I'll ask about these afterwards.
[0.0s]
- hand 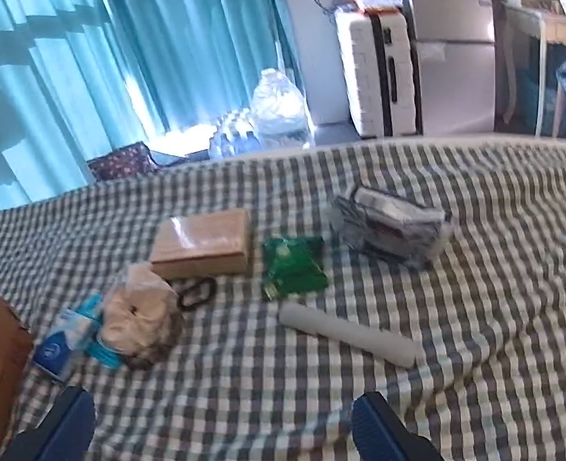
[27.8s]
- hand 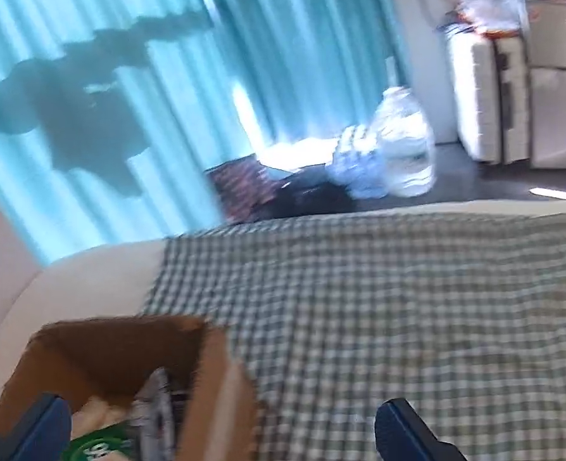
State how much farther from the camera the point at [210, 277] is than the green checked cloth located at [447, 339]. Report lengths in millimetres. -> by 165mm
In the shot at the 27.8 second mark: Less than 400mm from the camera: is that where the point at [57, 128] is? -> nope
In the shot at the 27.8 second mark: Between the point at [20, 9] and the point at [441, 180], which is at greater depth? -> The point at [441, 180], by depth.
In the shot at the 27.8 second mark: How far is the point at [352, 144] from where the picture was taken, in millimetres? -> It's roughly 1733mm from the lens.
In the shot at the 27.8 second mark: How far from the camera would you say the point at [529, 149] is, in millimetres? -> It's about 1548mm away.
